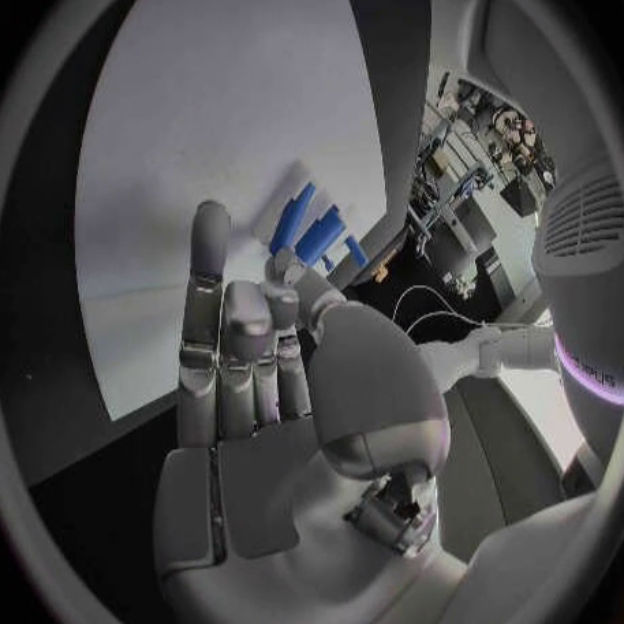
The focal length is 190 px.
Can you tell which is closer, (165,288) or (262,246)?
(165,288)

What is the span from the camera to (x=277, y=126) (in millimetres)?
77

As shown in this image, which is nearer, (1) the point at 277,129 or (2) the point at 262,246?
(1) the point at 277,129

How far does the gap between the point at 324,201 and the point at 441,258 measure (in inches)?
54.22

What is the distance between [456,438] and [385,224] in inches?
100.24

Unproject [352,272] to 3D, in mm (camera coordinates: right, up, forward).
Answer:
(142, 110, 619)

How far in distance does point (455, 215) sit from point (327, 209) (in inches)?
54.28

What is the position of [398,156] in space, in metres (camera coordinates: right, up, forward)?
(0.110, 0.159, 0.187)

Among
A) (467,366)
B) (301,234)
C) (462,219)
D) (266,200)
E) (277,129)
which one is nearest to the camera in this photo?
(277,129)

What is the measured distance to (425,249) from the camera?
121.4 centimetres

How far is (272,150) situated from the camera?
88 millimetres

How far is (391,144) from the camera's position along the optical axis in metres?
0.158

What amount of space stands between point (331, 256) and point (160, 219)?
0.827ft

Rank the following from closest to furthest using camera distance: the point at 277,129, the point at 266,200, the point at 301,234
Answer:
the point at 277,129
the point at 266,200
the point at 301,234

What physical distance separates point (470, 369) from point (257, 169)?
58.8 centimetres

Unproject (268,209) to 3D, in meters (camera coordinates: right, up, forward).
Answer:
(-0.032, 0.060, 0.124)

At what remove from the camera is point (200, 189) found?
0.249 ft

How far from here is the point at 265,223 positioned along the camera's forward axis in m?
0.134

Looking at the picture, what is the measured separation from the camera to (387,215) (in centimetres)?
35.8

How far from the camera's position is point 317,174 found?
12.7 centimetres

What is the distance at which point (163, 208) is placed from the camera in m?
0.067

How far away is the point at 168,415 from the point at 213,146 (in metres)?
0.441

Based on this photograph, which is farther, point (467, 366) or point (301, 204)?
point (467, 366)
